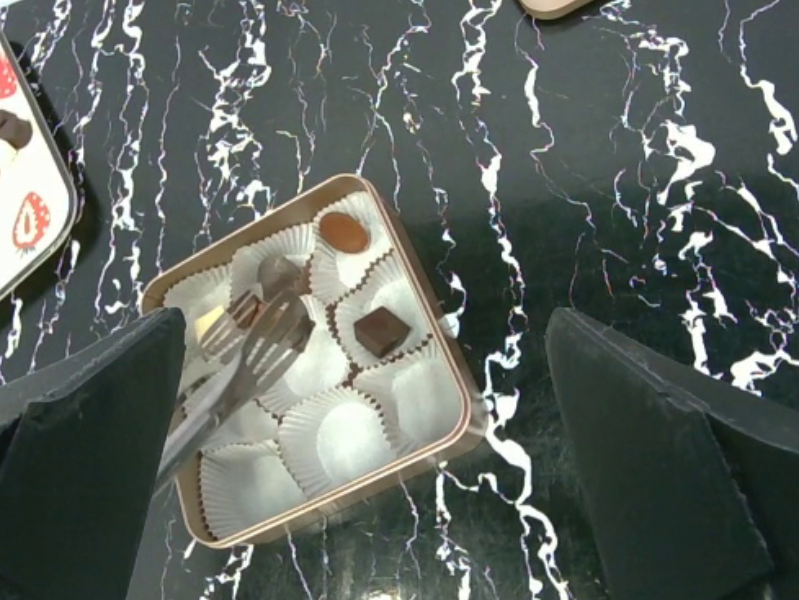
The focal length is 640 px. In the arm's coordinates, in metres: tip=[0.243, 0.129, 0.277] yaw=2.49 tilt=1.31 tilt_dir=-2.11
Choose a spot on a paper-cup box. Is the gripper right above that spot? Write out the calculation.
Paper-cup box: pixel (450, 391)
Going straight down, the gripper lands at: (543, 442)
Gap right in the image: about -0.047 m
Gap up in the image: about 0.029 m
Image right, in the arm's axes = (cos(yaw), sin(yaw)) = (cos(2.49), sin(2.49)) = (-0.795, 0.606)
Image up, in the arm's axes = (-sin(yaw), cos(yaw)) = (-0.606, -0.795)
Move = gap right * image right + gap up * image up = -0.047 * (-0.795, 0.606) + 0.029 * (-0.606, -0.795) = (0.020, -0.052) m
New position = tip + move = (0.243, 0.129) + (0.020, -0.052) = (0.263, 0.077) m
Distance to move = sqrt(0.020^2 + (-0.052)^2) = 0.056 m
Lined up (within 0.02 m)? 0.056 >= 0.02, so no
